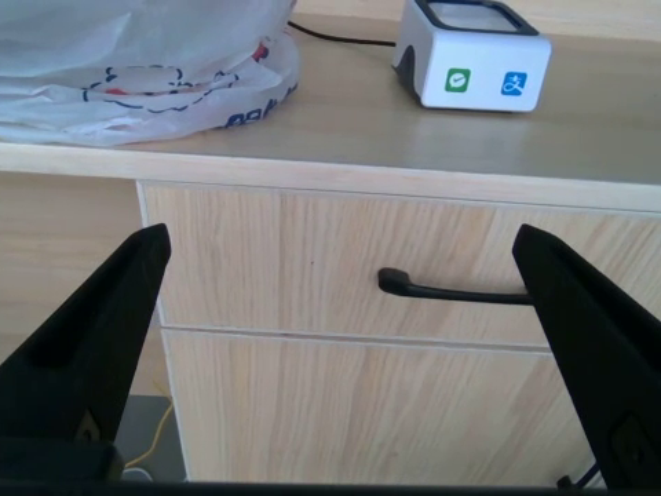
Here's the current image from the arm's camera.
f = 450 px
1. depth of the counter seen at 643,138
34 centimeters
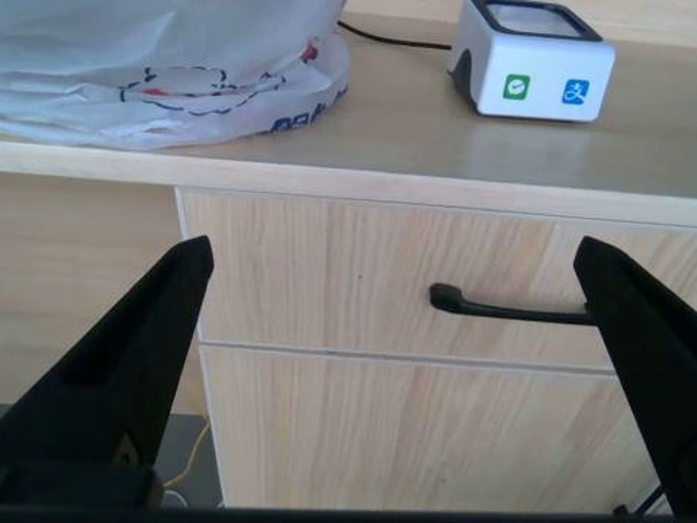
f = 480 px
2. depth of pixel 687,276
31 centimeters
